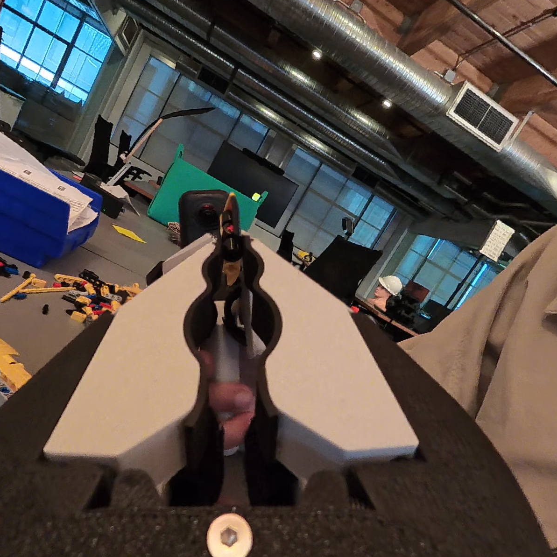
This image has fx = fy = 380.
Range to the point at (93, 440)?
A. 9 cm
B. 6 cm
C. 4 cm

B. 6 cm

What depth does the camera see the point at (409, 461) at?
A. 7 cm
B. 4 cm

A. 7 cm

Can you estimate how far the point at (93, 440) is from the point at (151, 430)? Round it.

1 cm

Range to the point at (219, 24)?
A. 114 cm
B. 232 cm
C. 474 cm
D. 966 cm

C. 474 cm

Please estimate how far the point at (272, 261) lies from the point at (219, 24).
A. 318 cm
B. 570 cm

B. 570 cm

Tell me the distance from the viewpoint to the point at (272, 261).
A. 22 cm
B. 40 cm
C. 6 cm
D. 12 cm

D. 12 cm

